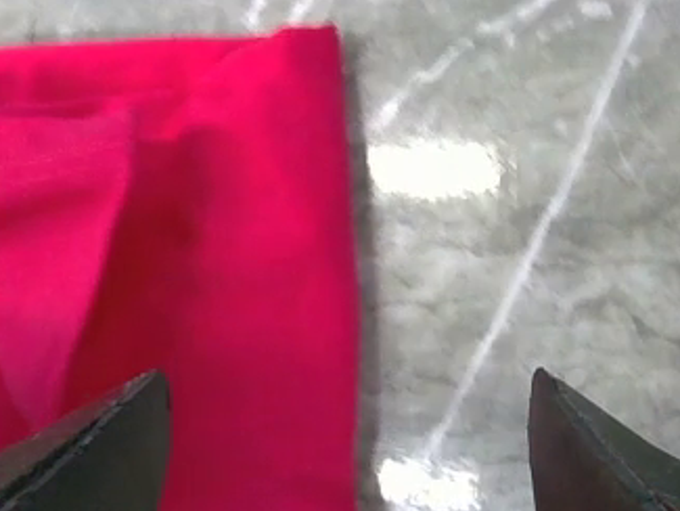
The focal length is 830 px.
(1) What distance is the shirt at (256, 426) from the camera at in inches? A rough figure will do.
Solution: 10
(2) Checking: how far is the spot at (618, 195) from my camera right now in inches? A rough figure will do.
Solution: 9
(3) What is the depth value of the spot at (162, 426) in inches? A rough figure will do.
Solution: 6
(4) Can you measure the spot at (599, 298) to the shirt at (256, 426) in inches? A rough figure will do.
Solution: 4
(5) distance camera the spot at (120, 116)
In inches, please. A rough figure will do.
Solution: 9
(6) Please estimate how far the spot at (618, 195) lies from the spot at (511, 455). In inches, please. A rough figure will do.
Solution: 3
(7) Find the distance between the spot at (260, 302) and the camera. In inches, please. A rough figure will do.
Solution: 10
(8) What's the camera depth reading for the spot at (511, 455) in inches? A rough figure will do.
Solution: 10
